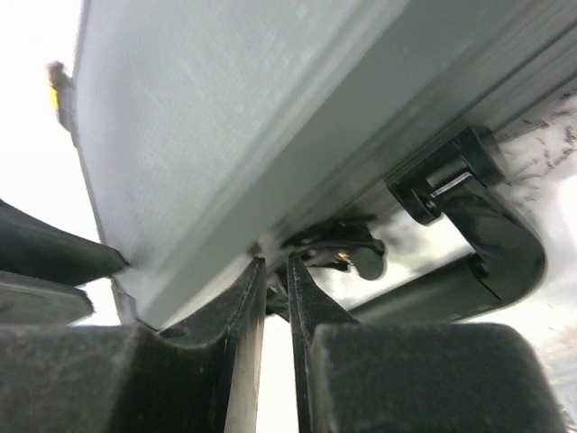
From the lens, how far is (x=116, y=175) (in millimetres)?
210

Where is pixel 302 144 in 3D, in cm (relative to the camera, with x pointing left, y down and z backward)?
(-0.3, -2.0, -9.8)

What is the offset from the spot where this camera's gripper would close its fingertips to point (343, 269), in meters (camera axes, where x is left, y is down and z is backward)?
(-0.033, 0.006, -0.032)

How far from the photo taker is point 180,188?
0.15 metres

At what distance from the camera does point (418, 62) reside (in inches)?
2.96

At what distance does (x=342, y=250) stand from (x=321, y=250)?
0.44 inches

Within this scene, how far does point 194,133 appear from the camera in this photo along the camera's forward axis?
136 millimetres

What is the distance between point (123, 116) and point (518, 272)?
20.0 cm

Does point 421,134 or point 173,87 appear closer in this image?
point 421,134

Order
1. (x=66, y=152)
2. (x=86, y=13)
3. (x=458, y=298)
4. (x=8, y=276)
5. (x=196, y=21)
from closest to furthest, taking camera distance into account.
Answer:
(x=196, y=21) → (x=458, y=298) → (x=8, y=276) → (x=86, y=13) → (x=66, y=152)

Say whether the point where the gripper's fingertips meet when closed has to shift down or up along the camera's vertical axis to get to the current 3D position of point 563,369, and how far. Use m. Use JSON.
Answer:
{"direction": "down", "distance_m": 0.040}

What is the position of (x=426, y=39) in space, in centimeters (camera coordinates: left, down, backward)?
(-2.8, -3.7, -7.2)

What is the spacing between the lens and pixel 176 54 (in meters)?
0.14

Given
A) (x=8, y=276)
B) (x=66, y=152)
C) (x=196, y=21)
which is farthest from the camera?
(x=66, y=152)

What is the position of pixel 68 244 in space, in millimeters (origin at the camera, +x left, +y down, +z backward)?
(129, 15, -203)

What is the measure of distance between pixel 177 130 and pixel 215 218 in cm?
4.3

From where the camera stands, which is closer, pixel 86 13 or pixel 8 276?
pixel 8 276

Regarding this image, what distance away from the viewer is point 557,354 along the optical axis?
0.14 m

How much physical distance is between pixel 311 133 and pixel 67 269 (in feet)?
0.62

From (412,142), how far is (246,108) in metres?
0.05

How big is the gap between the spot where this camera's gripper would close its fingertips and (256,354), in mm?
44

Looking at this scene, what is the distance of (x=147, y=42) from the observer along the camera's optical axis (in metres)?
0.16

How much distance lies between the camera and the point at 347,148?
95 millimetres

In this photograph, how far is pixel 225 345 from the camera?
0.07 metres

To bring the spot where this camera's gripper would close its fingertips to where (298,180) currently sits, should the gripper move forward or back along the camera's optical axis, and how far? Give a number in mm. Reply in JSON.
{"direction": "back", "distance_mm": 42}

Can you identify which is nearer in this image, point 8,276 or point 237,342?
point 237,342

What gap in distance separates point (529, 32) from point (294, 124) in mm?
56
